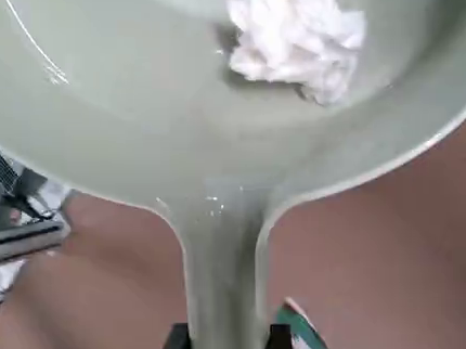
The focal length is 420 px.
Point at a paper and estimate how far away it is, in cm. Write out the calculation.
Pixel: (297, 38)
Opposite edges: (228, 1), (361, 45)
Span in the image = sqrt((361 - 228)**2 + (45 - 1)**2) = 140 px
Physical span ~ 5.8 cm
Depth = focal length * physical span / span in the image = 420 * 5.8 / 140 = 17.4 cm
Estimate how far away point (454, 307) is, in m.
0.441
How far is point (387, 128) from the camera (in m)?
0.154
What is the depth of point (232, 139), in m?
0.178
